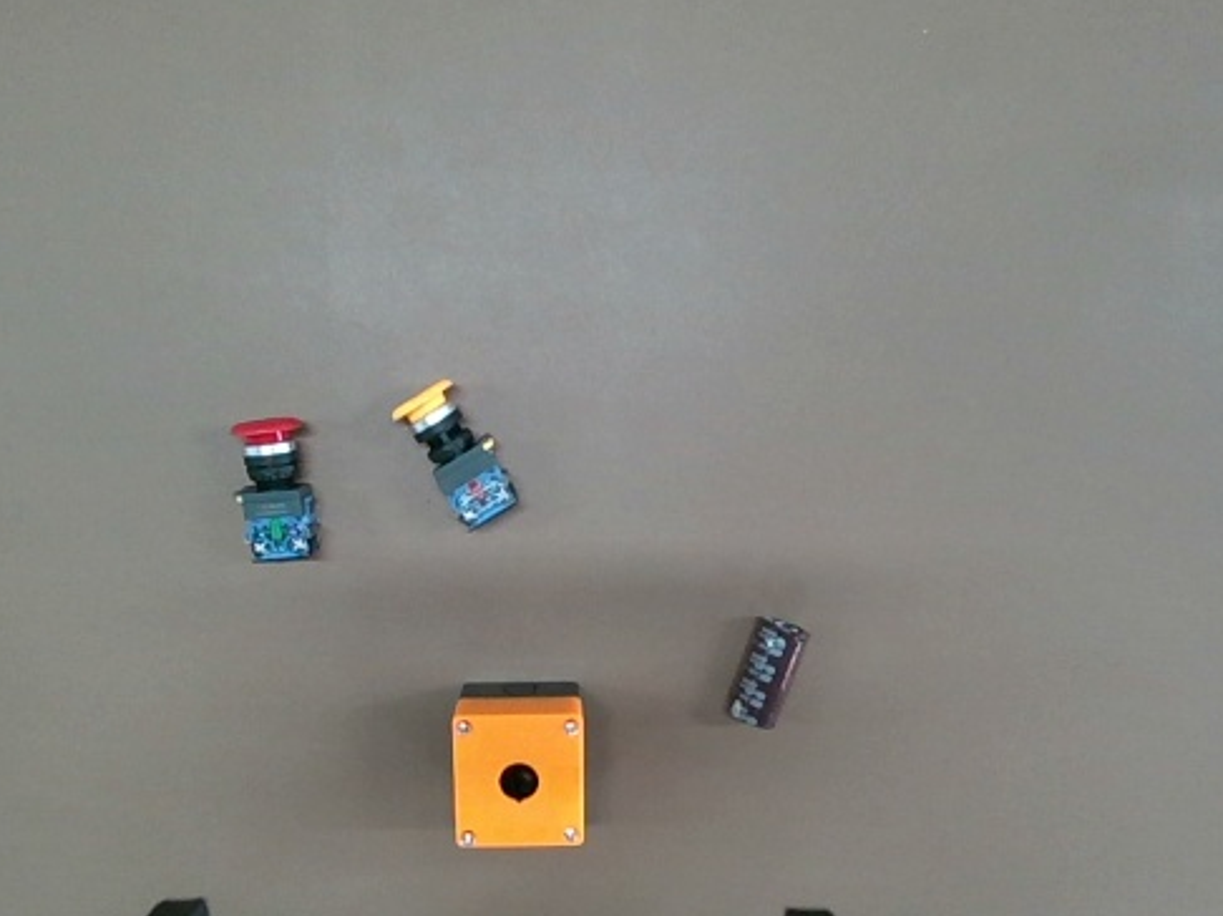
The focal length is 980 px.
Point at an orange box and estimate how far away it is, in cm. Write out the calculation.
Position in the image: (517, 731)
Endpoints: (454, 765), (585, 765)
Size in the image = 585 - 454 = 131 px
Real size ≈ 7.2 cm
Distance from the camera = focal length × real size / size in the image = 980 × 7.2 / 131 = 53.9 cm
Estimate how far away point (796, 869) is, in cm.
62.0
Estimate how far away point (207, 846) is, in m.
0.607
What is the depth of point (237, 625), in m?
0.580
